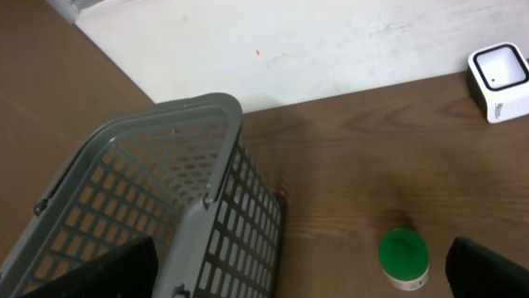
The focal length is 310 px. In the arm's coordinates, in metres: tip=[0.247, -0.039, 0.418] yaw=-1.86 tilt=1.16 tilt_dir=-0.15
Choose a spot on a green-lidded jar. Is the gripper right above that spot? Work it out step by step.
Green-lidded jar: at (403, 249)
Where the gripper would land: below the image
Offset right in the image: about 0.037 m
Offset up in the image: about 0.116 m
Image right, in the arm's axes = (cos(yaw), sin(yaw)) = (cos(-1.86), sin(-1.86)) = (-0.285, -0.958)
Image up, in the arm's axes = (-sin(yaw), cos(yaw)) = (0.958, -0.285)
Move = offset right * image right + offset up * image up = 0.037 * (-0.285, -0.958) + 0.116 * (0.958, -0.285) = (0.101, -0.069) m
Goal = tip + move = (0.247, -0.039) + (0.101, -0.069) = (0.348, -0.108) m
Distance to move = sqrt(0.101^2 + (-0.069)^2) = 0.122 m
Lined up (within 0.02 m)? 0.122 >= 0.02, so no
